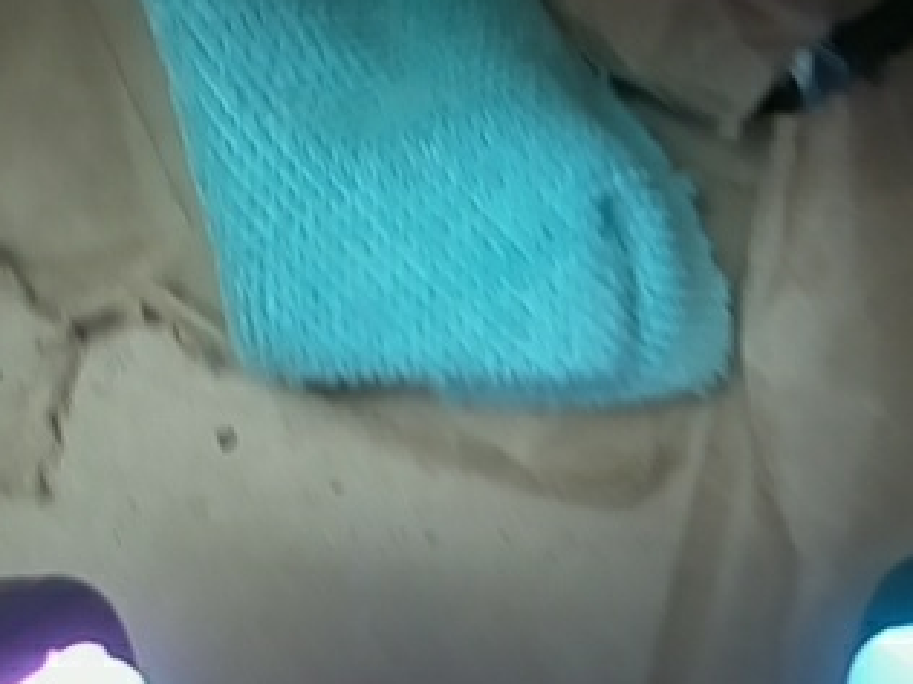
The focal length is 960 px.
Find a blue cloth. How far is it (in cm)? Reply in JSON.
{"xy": [440, 209], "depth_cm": 10.9}
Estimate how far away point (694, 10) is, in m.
0.13
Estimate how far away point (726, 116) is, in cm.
13.4
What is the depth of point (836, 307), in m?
0.13
